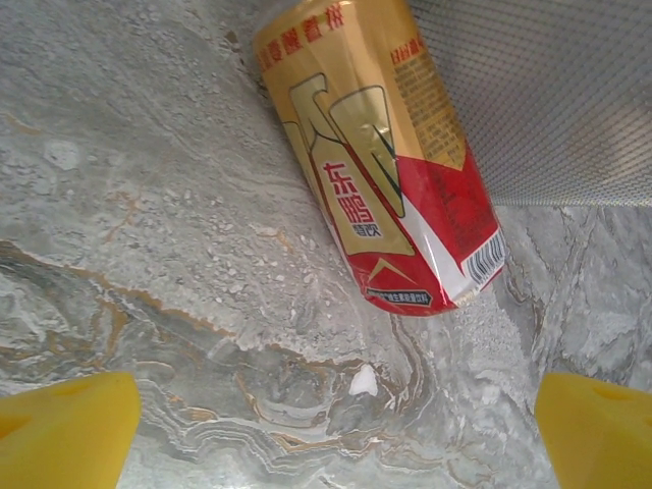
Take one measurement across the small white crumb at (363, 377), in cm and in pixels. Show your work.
True span ≈ 1.7 cm
Opposite edges: (363, 364), (363, 393)
Span in the image = 393 - 364 = 29 px
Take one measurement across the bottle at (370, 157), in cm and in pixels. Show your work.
True span ≈ 6.9 cm
Opposite edges: (310, 184), (457, 119)
Span in the image = sqrt((457 - 310)^2 + (184 - 119)^2) = 161 px
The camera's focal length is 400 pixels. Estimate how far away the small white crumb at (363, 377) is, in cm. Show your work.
Distance from the camera = focal length * true span / span in the image = 400 * 1.7 / 29 = 23.4 cm
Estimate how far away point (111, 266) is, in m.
0.15
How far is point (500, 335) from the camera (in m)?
0.31
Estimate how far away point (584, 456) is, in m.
0.08
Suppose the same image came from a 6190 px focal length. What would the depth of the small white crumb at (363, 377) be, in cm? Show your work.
Distance from the camera = focal length * true span / span in the image = 6190 * 1.7 / 29 = 362.9 cm
